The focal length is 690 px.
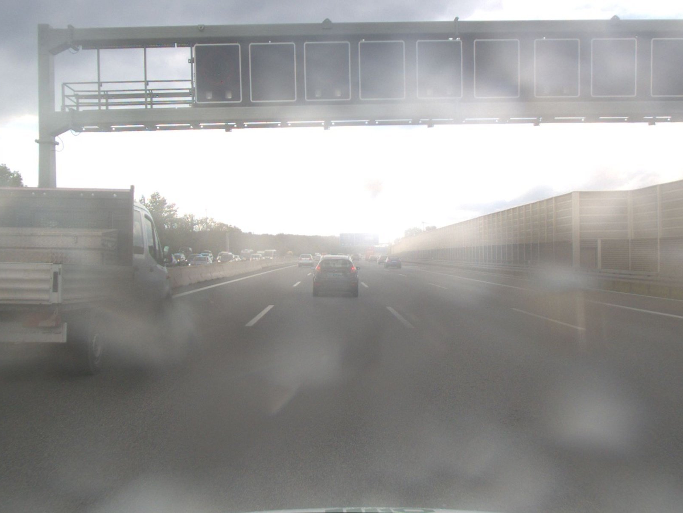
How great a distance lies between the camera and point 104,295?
28.6ft

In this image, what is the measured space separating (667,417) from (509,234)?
188ft

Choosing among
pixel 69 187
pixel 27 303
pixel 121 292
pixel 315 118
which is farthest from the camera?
pixel 315 118

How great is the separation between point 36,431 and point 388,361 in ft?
16.7

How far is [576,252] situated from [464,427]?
41.6 metres

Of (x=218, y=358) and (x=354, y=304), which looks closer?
(x=218, y=358)

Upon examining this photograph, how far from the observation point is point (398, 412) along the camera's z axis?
666cm

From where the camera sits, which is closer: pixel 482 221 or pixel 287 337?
pixel 287 337

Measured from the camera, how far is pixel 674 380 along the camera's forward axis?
28.4 feet

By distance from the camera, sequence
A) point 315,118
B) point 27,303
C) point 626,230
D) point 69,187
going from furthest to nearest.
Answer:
point 626,230 → point 315,118 → point 69,187 → point 27,303

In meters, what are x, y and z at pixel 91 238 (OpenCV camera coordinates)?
(-2.96, -0.21, 8.19)

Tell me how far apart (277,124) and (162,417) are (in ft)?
59.7

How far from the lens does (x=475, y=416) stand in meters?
6.55

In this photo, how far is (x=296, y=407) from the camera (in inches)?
272

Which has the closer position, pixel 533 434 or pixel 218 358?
pixel 533 434

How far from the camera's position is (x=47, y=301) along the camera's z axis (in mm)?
6922

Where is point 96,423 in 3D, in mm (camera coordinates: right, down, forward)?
(-2203, 1433, 6217)

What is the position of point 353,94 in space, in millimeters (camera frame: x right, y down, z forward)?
(379, -4886, 21792)

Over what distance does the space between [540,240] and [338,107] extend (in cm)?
3467

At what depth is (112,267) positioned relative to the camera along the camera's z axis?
9.10m

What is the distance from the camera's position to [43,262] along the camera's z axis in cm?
740

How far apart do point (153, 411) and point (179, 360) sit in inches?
120

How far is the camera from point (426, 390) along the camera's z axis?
785cm
